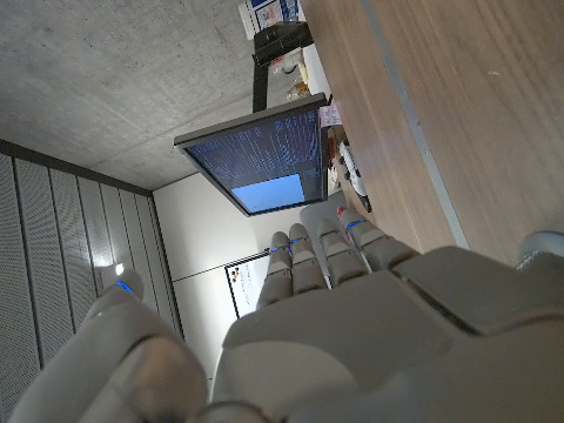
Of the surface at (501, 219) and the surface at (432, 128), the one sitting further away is the surface at (432, 128).
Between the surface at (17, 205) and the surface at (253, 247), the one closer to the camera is the surface at (17, 205).
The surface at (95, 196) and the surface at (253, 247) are 1305mm apart.
